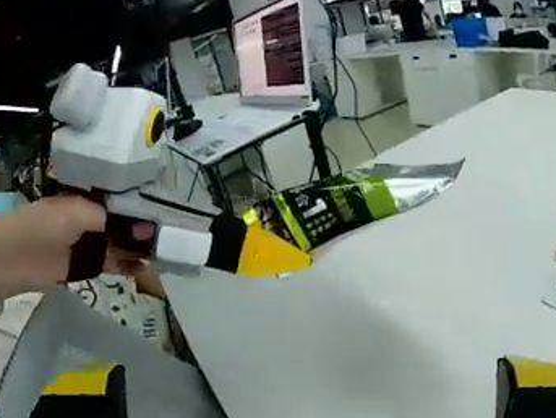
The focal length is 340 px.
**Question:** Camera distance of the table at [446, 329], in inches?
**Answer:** ~10.8 in

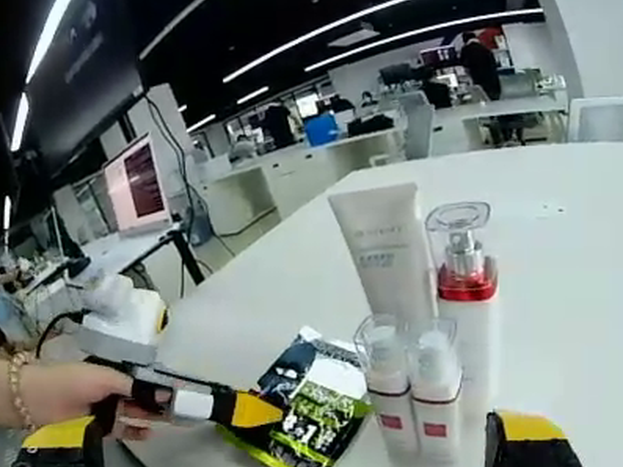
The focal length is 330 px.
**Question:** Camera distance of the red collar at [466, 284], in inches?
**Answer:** ~7.1 in

